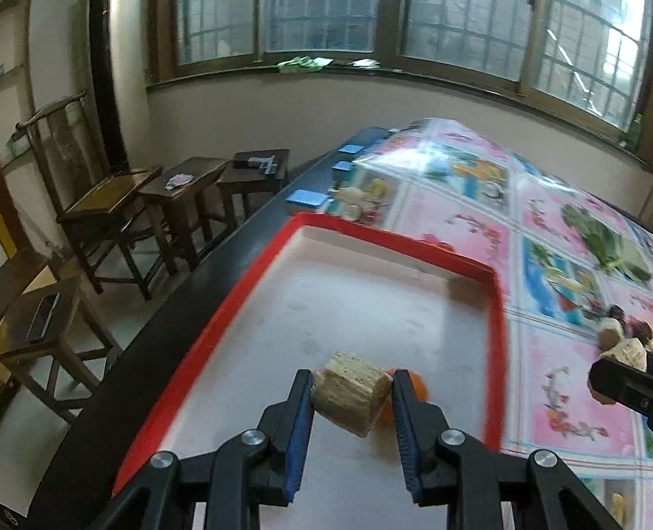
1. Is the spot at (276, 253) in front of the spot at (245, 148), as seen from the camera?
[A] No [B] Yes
[B] Yes
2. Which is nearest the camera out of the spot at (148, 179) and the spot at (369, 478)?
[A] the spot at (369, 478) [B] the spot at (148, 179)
[A] the spot at (369, 478)
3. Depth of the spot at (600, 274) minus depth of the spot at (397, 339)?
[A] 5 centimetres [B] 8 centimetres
[B] 8 centimetres
